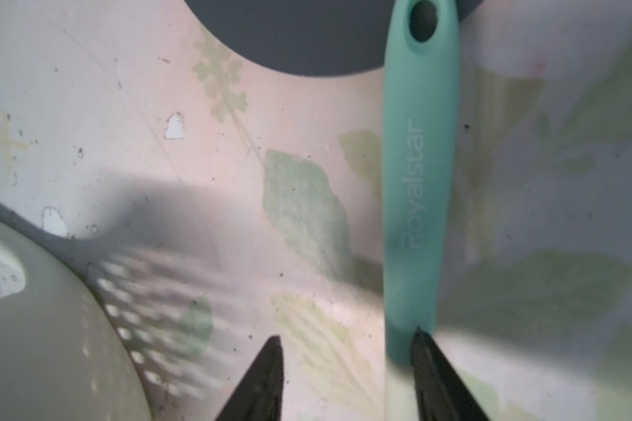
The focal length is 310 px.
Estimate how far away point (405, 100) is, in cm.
8.3
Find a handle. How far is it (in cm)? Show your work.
Location: (420, 95)
Opposite edges: (382, 163), (452, 167)
Size in the image = √((452 − 382)² + (167 − 163)²) = 70 px
True size ≈ 1.9 cm
Distance = focal length × true size / size in the image = 310 × 1.9 / 70 = 8.4 cm
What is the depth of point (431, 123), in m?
0.08
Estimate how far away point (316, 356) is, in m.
0.13
